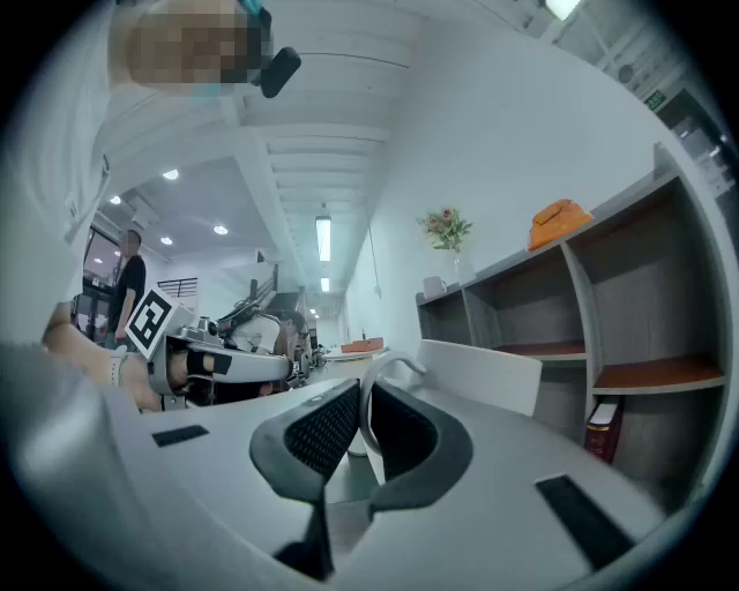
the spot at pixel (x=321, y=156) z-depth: 1.58 metres
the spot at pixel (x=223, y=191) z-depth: 1.80 metres
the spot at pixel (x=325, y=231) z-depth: 2.41 metres
